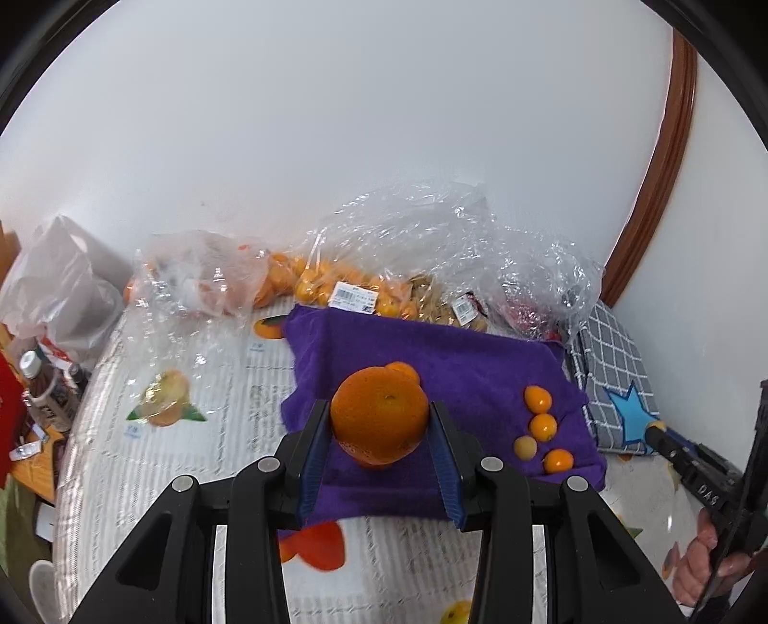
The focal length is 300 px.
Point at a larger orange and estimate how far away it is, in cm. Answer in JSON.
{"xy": [379, 410], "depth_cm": 10.5}
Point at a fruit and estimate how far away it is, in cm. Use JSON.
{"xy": [542, 425], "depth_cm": 29.3}
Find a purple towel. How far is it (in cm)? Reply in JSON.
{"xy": [481, 376], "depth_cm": 36.0}
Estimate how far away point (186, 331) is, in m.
0.270
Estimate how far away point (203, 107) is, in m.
0.259
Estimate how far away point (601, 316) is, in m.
0.456
